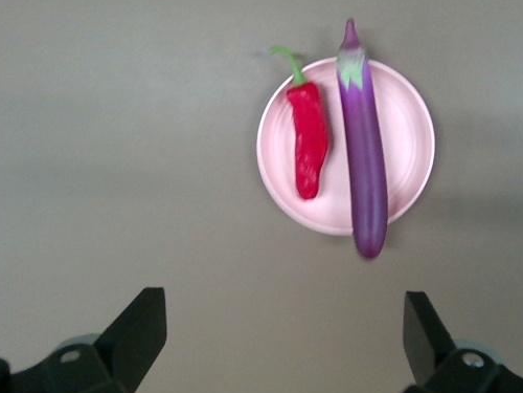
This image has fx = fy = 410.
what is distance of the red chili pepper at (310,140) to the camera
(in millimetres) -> approx. 443 mm
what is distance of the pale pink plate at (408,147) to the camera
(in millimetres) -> approx. 465 mm
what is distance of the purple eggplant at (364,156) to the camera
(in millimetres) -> approx. 420 mm
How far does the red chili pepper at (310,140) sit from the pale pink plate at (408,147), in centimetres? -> approx. 11.5 cm
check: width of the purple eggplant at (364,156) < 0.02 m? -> no
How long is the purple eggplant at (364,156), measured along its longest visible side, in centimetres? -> approx. 25.2 cm
